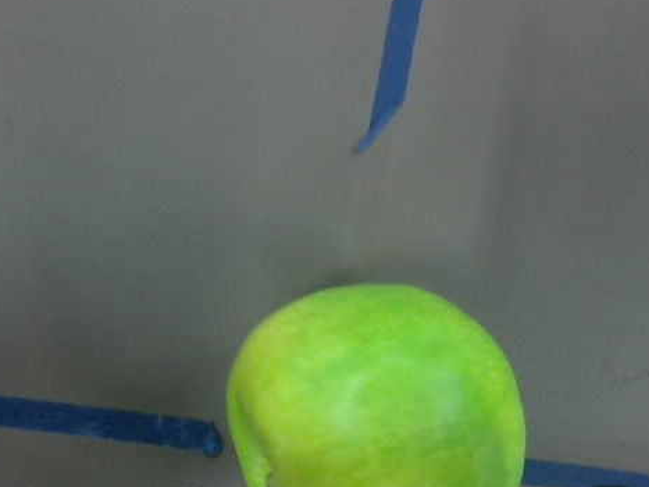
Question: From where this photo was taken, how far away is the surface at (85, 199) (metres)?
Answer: About 0.203 metres from the camera.

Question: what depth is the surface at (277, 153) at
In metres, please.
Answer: 0.210 metres or so.

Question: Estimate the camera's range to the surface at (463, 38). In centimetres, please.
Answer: The surface at (463, 38) sits about 21.5 centimetres away.

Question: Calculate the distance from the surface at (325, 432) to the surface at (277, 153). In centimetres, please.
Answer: About 9.5 centimetres, straight-line.

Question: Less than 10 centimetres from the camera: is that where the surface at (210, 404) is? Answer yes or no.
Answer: no

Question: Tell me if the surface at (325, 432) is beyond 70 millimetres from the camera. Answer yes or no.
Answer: yes

